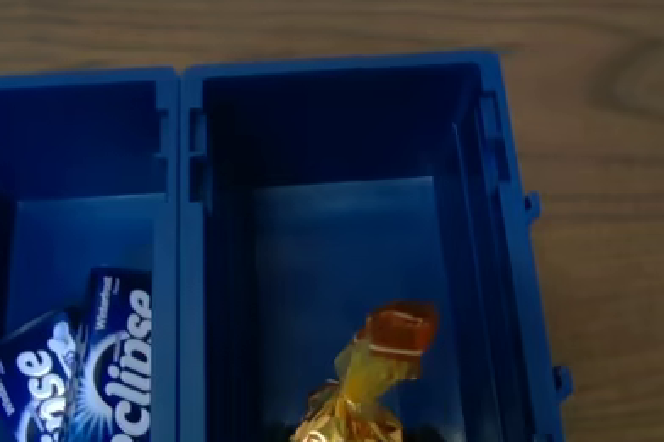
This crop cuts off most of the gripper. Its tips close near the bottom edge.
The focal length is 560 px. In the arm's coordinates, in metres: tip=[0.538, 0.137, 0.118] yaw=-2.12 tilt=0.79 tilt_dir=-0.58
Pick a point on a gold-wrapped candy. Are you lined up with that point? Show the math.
Gold-wrapped candy: pixel (354, 439)
Going straight down, the gripper lands at: (361, 426)
Offset right in the image ≈ -0.001 m
Offset up in the image ≈ -0.002 m
Image right, in the arm's axes = (cos(yaw), sin(yaw)) = (cos(-2.12), sin(-2.12)) = (-0.522, -0.853)
Image up, in the arm's axes = (-sin(yaw), cos(yaw)) = (0.853, -0.522)
Move = offset right * image right + offset up * image up = -0.001 * (-0.522, -0.853) + (-0.002) * (0.853, -0.522) = (-0.001, 0.002) m
New position = tip + move = (0.538, 0.137) + (-0.001, 0.002) = (0.537, 0.139) m
Distance to move = sqrt((-0.001)^2 + 0.002^2) = 0.002 m
Lined up (within 0.02 m)? 0.002 < 0.02, so yes
